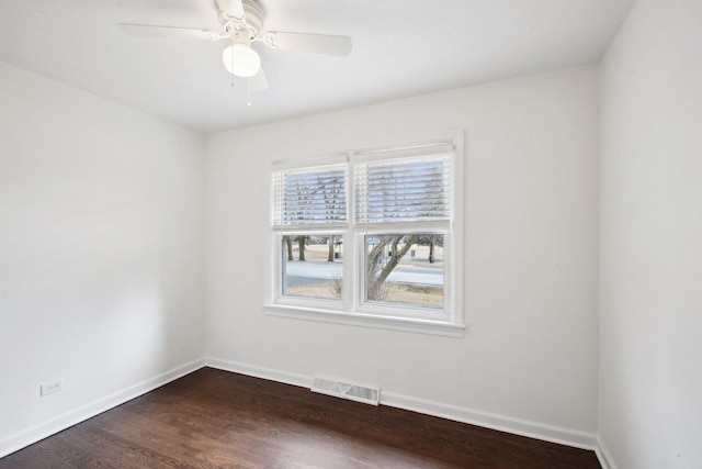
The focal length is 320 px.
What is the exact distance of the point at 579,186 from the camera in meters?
2.10

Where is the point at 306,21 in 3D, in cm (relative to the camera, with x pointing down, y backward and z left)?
(-113, -169, 24)

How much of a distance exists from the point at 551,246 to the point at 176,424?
9.78 ft

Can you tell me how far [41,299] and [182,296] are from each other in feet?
3.78

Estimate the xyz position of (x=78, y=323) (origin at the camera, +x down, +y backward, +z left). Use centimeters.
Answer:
(67, -242, 207)

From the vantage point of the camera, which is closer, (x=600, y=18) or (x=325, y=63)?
(x=600, y=18)

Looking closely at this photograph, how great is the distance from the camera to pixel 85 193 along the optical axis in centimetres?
247

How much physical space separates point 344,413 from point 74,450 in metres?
1.81

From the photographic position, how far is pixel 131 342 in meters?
2.79

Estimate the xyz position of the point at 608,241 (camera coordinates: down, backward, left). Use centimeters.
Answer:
(4, -190, -153)

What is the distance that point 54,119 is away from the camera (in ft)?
7.55

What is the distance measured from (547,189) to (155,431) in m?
3.24

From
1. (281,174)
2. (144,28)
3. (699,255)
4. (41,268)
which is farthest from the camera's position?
(281,174)

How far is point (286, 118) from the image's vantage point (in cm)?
305

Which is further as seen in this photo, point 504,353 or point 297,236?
point 297,236

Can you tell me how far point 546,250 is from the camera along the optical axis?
218 cm

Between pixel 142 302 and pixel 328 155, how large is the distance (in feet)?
7.08

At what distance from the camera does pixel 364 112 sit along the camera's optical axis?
2758mm

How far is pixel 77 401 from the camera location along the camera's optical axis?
7.89 feet

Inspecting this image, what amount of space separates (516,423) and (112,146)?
378cm

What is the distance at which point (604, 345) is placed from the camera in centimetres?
196

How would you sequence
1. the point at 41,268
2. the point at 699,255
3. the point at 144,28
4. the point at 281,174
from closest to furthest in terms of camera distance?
the point at 699,255 → the point at 144,28 → the point at 41,268 → the point at 281,174

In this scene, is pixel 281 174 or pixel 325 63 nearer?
pixel 325 63
